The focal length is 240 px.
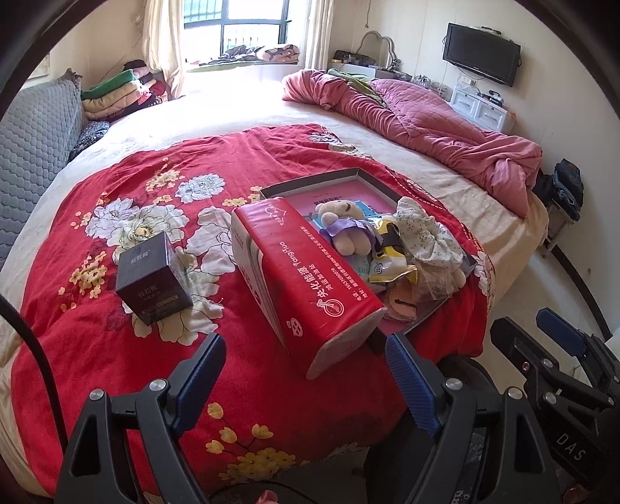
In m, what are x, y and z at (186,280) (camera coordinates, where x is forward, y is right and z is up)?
(0.288, -0.161, -0.012)

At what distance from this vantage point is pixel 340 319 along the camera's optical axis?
0.175 m

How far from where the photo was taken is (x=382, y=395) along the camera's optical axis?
0.224m

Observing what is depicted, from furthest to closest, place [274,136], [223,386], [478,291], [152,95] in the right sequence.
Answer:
[152,95] → [274,136] → [478,291] → [223,386]

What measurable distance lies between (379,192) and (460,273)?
0.792 ft

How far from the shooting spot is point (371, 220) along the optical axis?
0.294 metres

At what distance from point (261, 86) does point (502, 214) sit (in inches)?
68.97

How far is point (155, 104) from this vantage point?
1.199 meters

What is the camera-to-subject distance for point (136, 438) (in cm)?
15.0

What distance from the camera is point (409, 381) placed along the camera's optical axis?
0.084 m

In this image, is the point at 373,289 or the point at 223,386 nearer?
the point at 223,386

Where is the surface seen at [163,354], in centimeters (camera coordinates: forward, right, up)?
(22.4, -16.5, -9.5)

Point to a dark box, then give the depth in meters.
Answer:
[152, 276], 0.216 meters

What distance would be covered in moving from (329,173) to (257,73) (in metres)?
2.843

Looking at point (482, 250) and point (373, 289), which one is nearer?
point (373, 289)

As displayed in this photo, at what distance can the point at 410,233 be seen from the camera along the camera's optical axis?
0.878 ft

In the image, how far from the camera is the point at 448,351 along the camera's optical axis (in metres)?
0.261

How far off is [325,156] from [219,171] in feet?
0.806

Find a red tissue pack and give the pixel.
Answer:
(310, 271)
